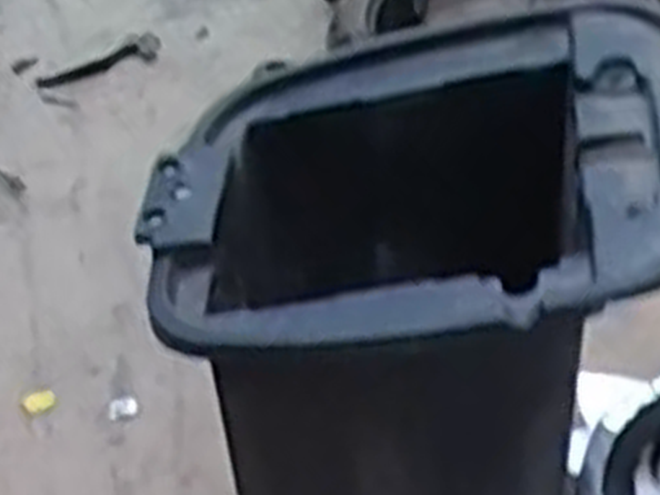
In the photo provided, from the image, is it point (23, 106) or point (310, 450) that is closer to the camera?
point (310, 450)

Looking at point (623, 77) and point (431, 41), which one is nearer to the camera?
point (623, 77)

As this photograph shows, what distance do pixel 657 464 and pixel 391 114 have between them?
0.901ft

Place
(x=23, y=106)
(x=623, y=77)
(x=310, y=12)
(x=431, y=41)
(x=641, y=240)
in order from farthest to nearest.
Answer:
(x=310, y=12) → (x=23, y=106) → (x=431, y=41) → (x=623, y=77) → (x=641, y=240)

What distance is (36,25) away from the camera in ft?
4.434

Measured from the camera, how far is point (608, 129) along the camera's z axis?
0.682 m

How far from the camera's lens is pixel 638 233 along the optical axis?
592 millimetres

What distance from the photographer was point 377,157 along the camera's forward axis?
2.560ft

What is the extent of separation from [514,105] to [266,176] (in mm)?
156

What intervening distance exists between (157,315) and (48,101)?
662 mm

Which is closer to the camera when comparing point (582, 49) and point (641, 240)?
point (641, 240)

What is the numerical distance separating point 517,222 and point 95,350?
0.381 m

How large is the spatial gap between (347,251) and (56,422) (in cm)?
29.7

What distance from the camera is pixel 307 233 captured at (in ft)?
2.675

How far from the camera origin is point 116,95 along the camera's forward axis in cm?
126.3

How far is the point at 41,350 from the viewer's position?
3.359ft

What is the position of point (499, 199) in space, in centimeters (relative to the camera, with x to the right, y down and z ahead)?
(10.8, -3.1, 80.8)

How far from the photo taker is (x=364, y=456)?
2.325ft

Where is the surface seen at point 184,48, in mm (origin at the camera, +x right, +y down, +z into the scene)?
(-151, -208, 1319)

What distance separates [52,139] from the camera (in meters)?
1.219

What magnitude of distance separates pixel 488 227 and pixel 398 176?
7.3 cm

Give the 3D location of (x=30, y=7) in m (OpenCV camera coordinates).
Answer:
(-0.327, -0.262, 1.378)

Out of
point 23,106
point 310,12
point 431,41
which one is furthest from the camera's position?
point 310,12
